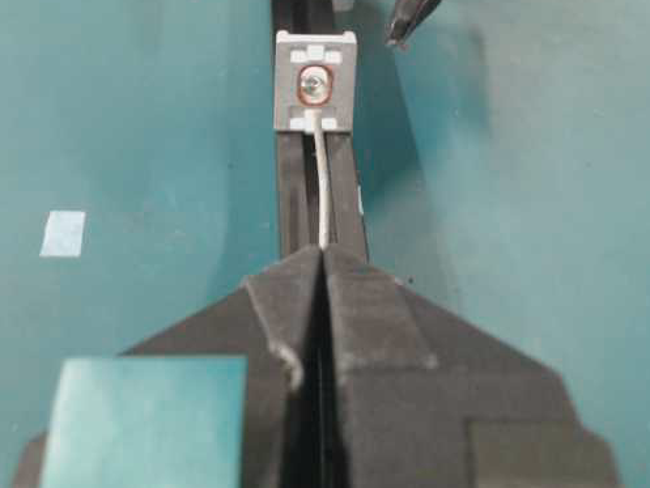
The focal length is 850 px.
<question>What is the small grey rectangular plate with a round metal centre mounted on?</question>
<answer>A long black bar or rail</answer>
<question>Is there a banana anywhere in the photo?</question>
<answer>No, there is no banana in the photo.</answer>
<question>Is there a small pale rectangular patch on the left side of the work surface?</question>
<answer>Yes, there is a small pale rectangular patch on the left.</answer>
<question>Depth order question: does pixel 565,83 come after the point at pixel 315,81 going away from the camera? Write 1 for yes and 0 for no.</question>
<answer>1</answer>
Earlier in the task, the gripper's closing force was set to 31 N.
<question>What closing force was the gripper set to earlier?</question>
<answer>31 N</answer>
